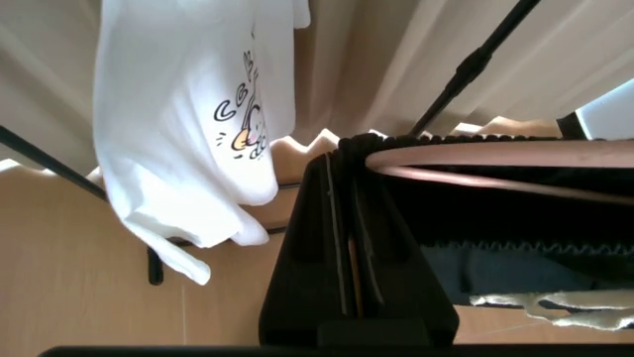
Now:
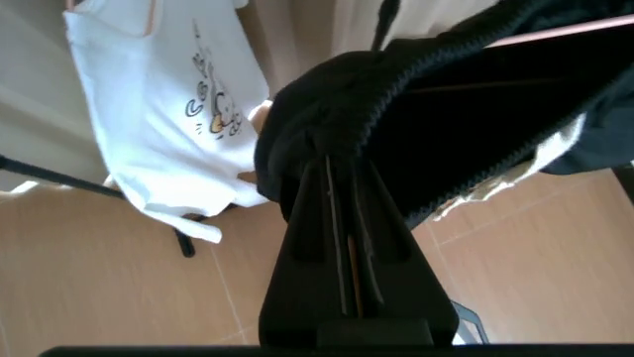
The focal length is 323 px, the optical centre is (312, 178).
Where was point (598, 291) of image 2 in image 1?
out of view
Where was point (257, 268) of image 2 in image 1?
[227, 316]
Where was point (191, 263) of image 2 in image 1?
[155, 292]
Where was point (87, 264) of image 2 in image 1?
[36, 264]
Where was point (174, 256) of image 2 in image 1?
[139, 280]
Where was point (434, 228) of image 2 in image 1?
hidden
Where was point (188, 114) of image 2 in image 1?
[216, 117]
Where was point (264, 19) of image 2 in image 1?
[315, 51]
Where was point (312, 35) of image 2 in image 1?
[356, 82]
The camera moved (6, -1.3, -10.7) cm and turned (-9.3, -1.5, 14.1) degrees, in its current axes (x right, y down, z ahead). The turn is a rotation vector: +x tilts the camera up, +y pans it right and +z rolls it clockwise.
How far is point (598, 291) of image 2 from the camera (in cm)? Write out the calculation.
Same point in image 1: out of view, so can't triangulate
Depth by eye ≈ 120.5 cm
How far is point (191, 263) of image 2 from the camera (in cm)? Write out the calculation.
Same point in image 1: (155, 292)
Lens distortion: small
With the camera's turn undone = (155, 292) rotated by (9.3, 1.5, -14.1) degrees = (197, 266)
Disparity in x = 197 - 191 = 6 px, too small to triangulate
Depth by eye ≈ 126.0 cm
